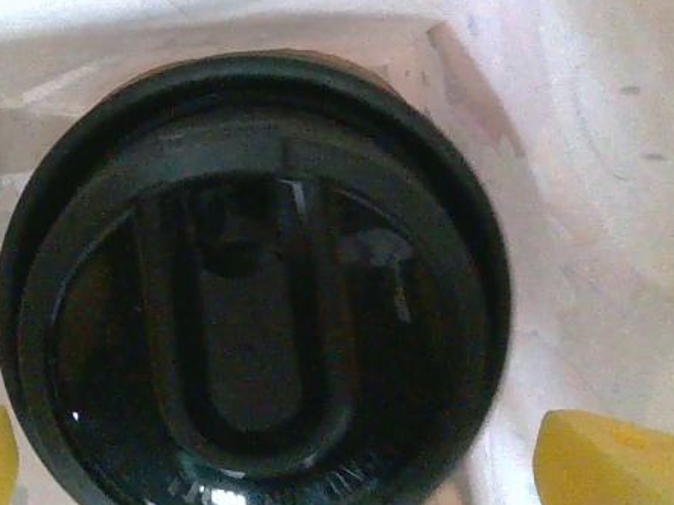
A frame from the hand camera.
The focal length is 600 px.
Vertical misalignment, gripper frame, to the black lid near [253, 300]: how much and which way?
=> up 2.1 cm
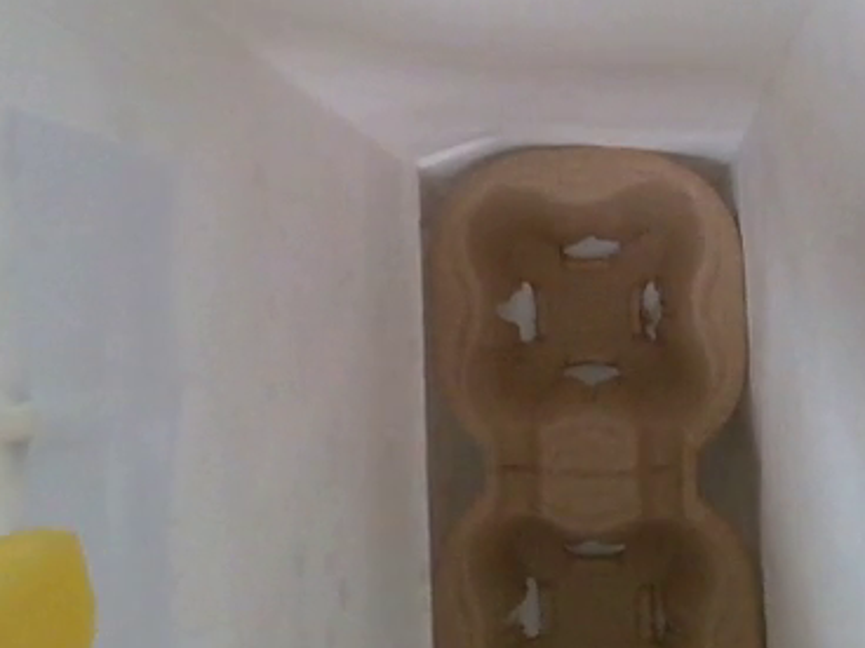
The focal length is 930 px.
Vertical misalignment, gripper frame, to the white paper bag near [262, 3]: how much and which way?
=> up 3.3 cm
